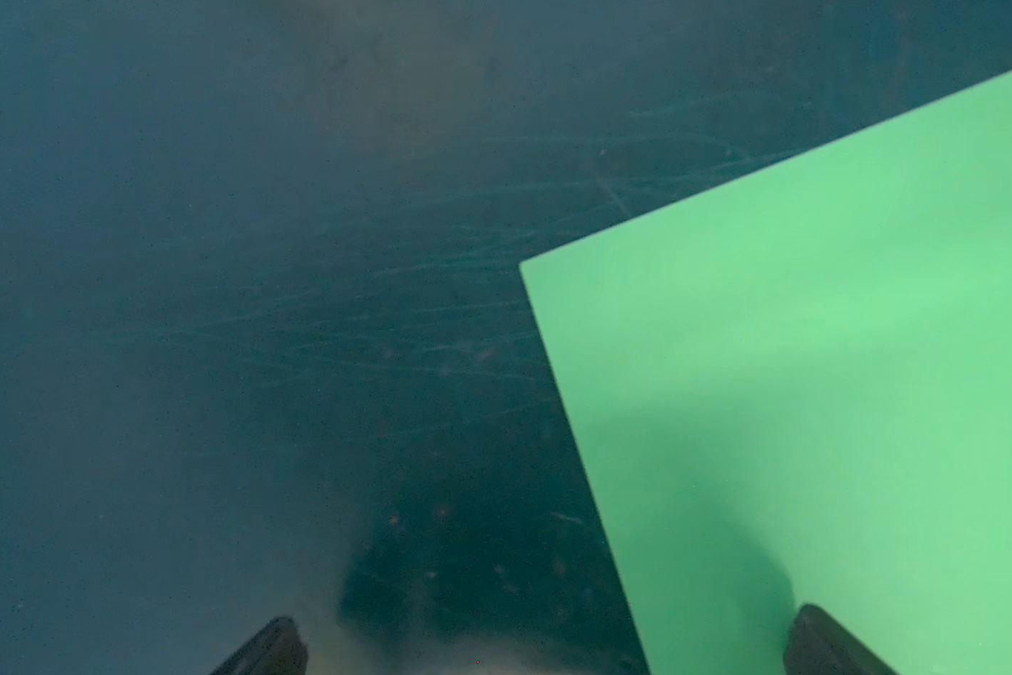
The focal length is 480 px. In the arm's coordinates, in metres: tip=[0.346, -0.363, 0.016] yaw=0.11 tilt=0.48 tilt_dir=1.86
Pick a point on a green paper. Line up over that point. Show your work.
Green paper: pixel (897, 363)
Going straight down, the gripper lands at: (540, 601)
Offset right in the image ≈ 0.070 m
Offset up in the image ≈ 0.047 m
Image right, in the arm's axes = (cos(yaw), sin(yaw)) = (cos(0.11), sin(0.11)) = (0.994, 0.110)
Image up, in the arm's axes = (-sin(yaw), cos(yaw)) = (-0.110, 0.994)
Move = offset right × image right + offset up × image up = 0.070 × (0.994, 0.110) + 0.047 × (-0.110, 0.994) = (0.064, 0.054) m
Target = tip + move = (0.346, -0.363) + (0.064, 0.054) = (0.410, -0.309) m
Distance to move = √(0.064² + 0.054²) = 0.084 m
Lined up before the move (within 0.02 m)? 0.084 ≥ 0.02, so no
